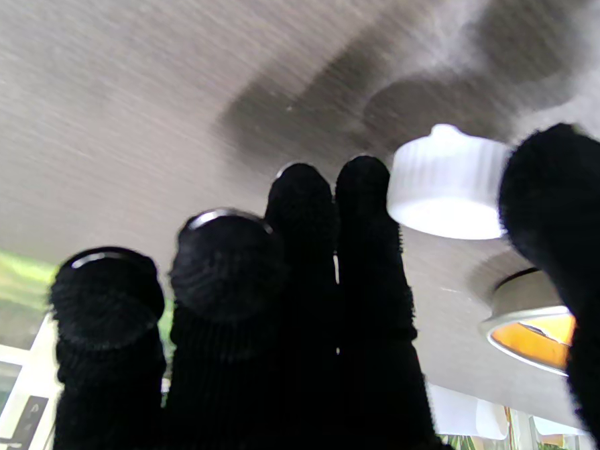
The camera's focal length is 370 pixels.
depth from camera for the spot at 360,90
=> Approximately 9.1 cm.
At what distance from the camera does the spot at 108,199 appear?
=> It's 17.1 cm away.
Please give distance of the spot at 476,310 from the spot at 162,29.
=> It's about 21.5 cm.
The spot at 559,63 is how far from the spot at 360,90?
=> About 4.0 cm apart.
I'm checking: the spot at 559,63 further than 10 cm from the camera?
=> nope
